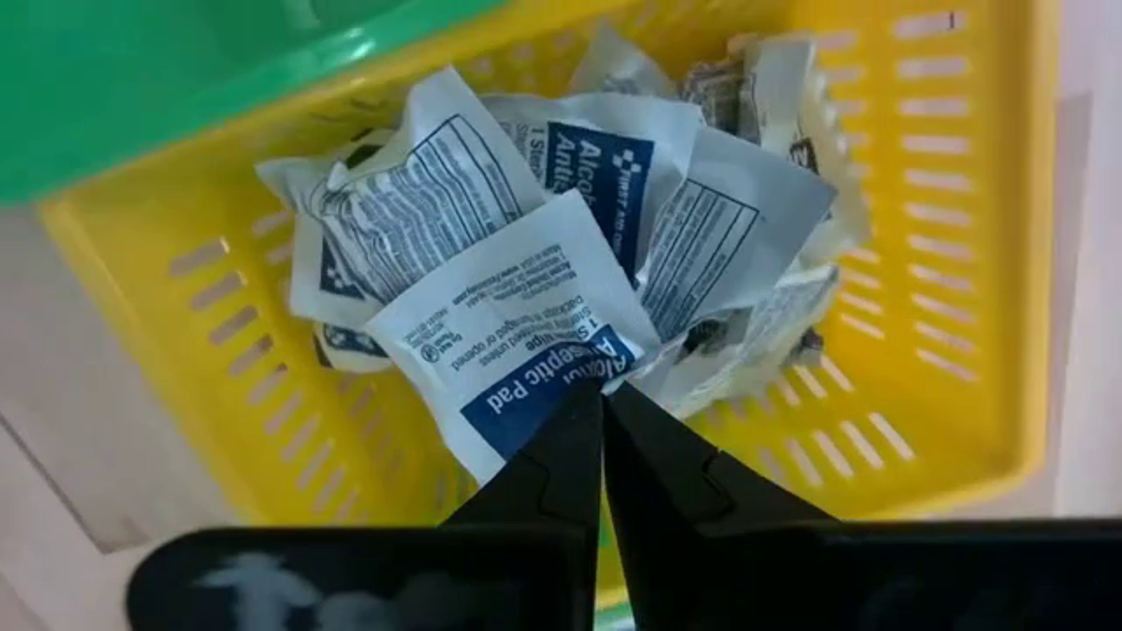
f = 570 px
Judging from the image, the printed white packet seen at <742, 212> is about 1.3 inches long.
The camera is separated from the printed white packet seen at <742, 212> by 3.8 inches.
The printed white packet seen at <742, 212> has a width of 0.9 inches.
